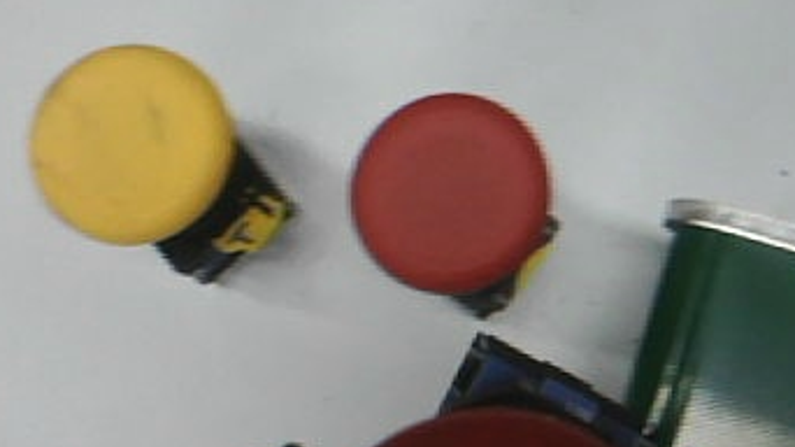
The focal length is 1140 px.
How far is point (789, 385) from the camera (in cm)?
21.9
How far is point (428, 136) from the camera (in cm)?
21.8
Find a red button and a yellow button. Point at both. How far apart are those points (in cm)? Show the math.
Red button: at (452, 192), depth ≈ 21.7 cm
Yellow button: at (131, 133), depth ≈ 21.9 cm
Difference across the image ≈ 6.2 cm
Depth difference = 21.9 - 21.7 = 0.2 cm
Distance = √(difference across the image² + depth difference²) = √(6.2² + 0.2²) = 6.2 cm
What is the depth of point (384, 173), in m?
0.218
